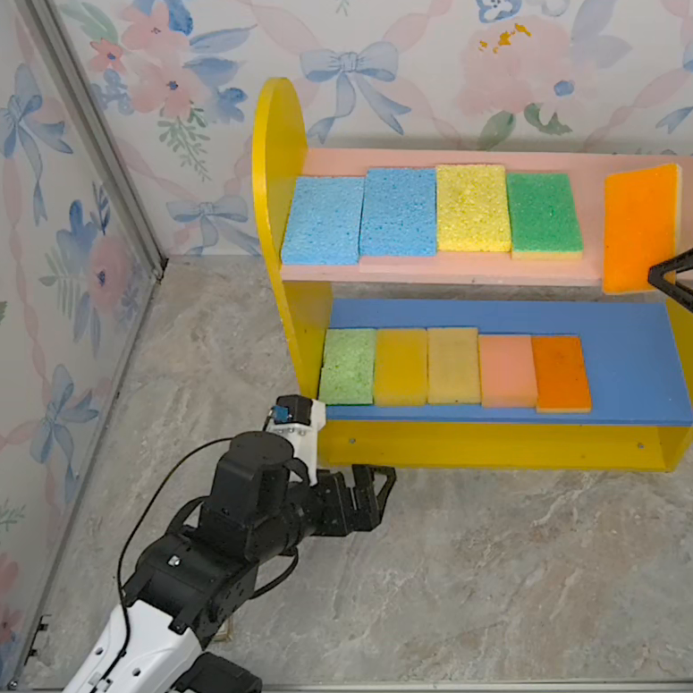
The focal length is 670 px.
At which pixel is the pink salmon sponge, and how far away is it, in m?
(509, 370), 0.870 m
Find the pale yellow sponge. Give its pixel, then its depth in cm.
(452, 352), 89.8 cm
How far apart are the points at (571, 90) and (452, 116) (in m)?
0.19
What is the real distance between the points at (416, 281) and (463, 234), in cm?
6.8
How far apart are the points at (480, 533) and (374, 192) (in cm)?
48.6
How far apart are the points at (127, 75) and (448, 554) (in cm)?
82.9
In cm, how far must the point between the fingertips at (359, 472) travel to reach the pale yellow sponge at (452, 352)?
21.3
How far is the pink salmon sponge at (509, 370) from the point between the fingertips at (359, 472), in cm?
23.6
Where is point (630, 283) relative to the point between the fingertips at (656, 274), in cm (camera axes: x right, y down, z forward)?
-2.3, 0.8, 0.5
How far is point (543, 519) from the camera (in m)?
0.92
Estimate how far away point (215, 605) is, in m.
0.53
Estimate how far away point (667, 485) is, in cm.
95.6
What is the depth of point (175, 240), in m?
1.24
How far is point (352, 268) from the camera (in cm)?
65.6
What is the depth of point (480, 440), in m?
0.98
